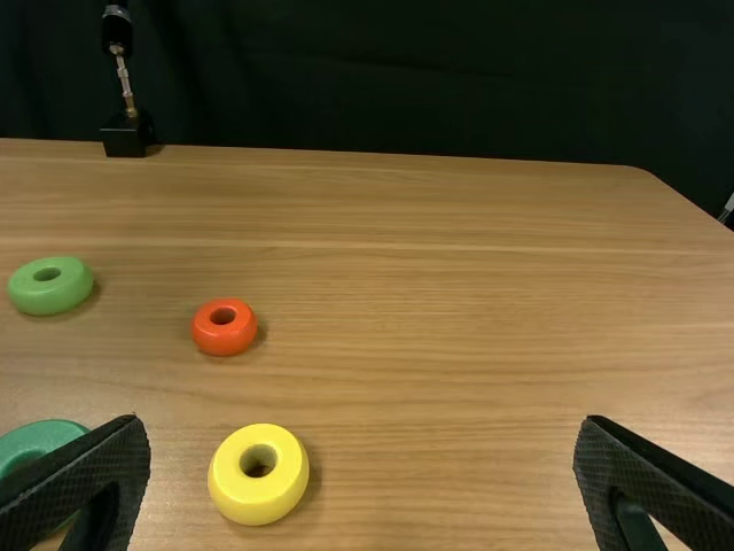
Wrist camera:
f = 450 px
What's the distance from my viewpoint to pixel (567, 519)? (Unit: millimetres) Number only.
225
Quick one: depth of pixel (33, 62)? (Unit: millimetres) Number only.
643
dist pixel (134, 372) to pixel (256, 38)? (Unit: millimetres) Number only.
534
How far are pixel (263, 202) and pixel (108, 170) from each other? (Unit: millimetres) Number only.
197
Say whether pixel (256, 38) sits closer to the lens than pixel (680, 374) does. Return a boolean.
False
Can you tell how far pixel (108, 170) is from the camera? (Unit: millimetres) Number only.
511
For pixel (134, 372) and pixel (263, 202), whose distance to the camera is larger?
pixel (263, 202)
What distance separates pixel (567, 519) from pixel (33, 62)? (Unit: millimetres) Number only.
839
